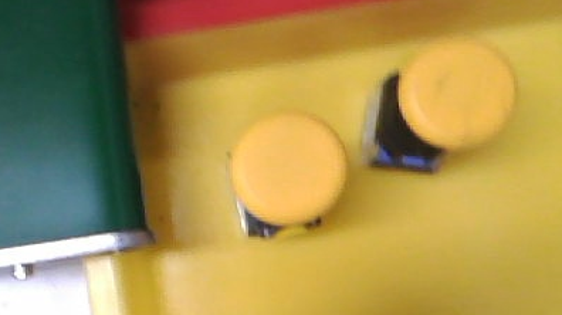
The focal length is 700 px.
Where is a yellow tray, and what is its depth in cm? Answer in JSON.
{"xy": [478, 294], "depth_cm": 29.4}
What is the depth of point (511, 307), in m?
0.294
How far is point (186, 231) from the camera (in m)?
0.297
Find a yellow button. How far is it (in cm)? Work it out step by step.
Position in the image: (290, 166)
Opposite edges: (248, 210), (330, 127)
Size in pixels = √((330 - 248)² + (210 - 127)²) = 117 px
Actual size ≈ 3.7 cm
Distance = focal length × actual size / size in pixels = 700 × 3.7 / 117 = 22.1 cm
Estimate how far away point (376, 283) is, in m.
0.294
